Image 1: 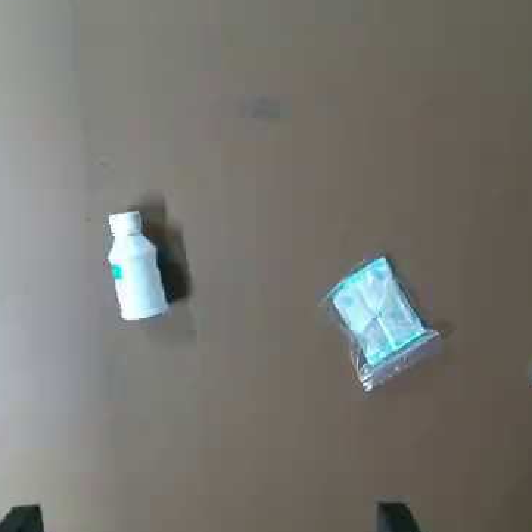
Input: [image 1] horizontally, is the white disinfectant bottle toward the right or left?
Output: left
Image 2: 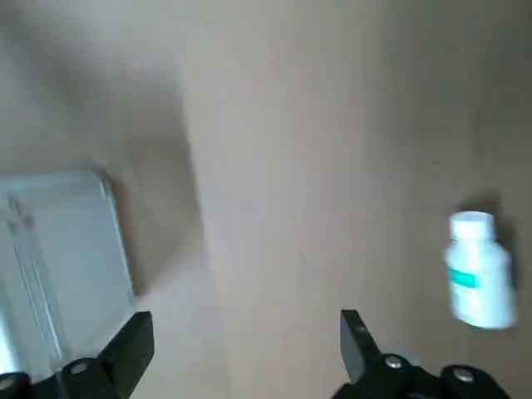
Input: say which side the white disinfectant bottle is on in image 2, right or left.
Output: right
